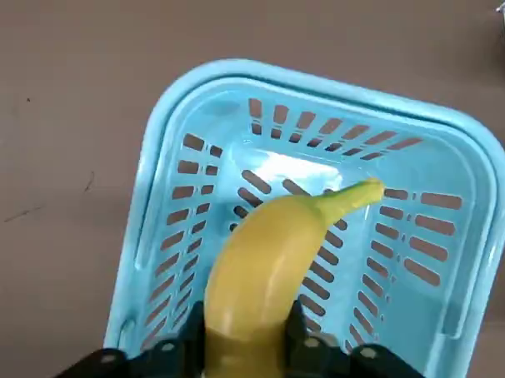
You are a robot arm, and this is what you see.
Question: Tell me how to nudge the arm so it's aiming right at the yellow banana at [265, 264].
Answer: Roughly 0.8 centimeters to the right and 3.1 centimeters up.

Question: Operator here: in the gripper camera, should I jog up or down to aim at the blue basket at [317, 79]?
Answer: Shift up, then it points at the blue basket at [317, 79].

Question: Relative to the gripper, how far over to the left or right is the blue basket at [317, 79]?
Answer: 3.4 centimeters to the right or so.

